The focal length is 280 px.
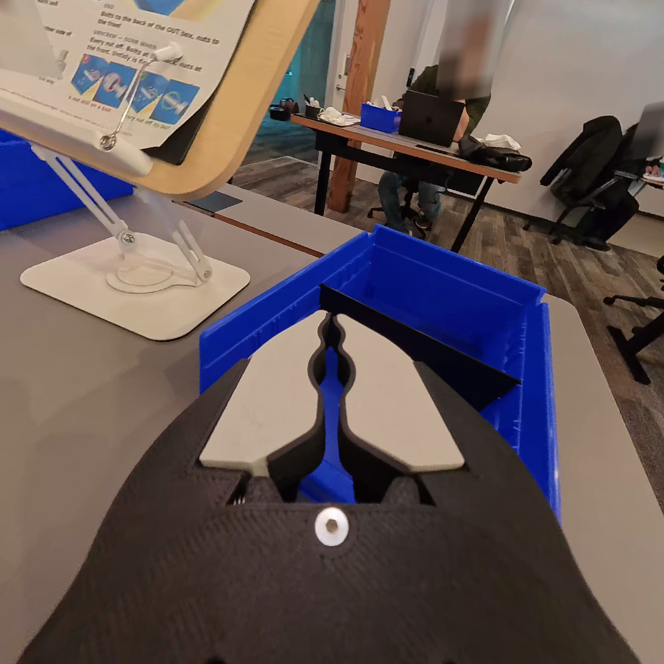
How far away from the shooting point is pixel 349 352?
0.328 ft

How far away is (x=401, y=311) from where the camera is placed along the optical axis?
40.5 centimetres

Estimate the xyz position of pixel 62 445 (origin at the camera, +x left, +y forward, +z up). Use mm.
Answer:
(203, 210, -86)

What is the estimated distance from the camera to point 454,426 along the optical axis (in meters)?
0.07

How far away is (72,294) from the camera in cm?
32.1

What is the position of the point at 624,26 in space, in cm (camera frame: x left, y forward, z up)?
(-277.9, 265.1, 291.1)

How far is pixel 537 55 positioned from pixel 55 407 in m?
4.70

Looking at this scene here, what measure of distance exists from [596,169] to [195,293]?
4008mm

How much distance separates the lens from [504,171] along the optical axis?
1.30 metres

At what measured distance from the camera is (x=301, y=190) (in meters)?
3.17

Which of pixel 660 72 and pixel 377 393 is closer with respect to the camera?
pixel 377 393

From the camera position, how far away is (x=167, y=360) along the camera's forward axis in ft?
0.92

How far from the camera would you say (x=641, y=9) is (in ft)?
8.41

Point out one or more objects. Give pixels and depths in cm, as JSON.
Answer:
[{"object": "black divider", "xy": [424, 341], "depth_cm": 25.6}, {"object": "printed sheet", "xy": [160, 77], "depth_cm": 21.3}, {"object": "white stand", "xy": [136, 287], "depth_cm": 34.0}]

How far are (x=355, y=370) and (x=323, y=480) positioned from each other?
0.11 meters

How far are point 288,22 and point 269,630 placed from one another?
0.30 m

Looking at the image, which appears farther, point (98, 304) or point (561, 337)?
point (561, 337)

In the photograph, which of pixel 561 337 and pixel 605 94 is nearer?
pixel 561 337
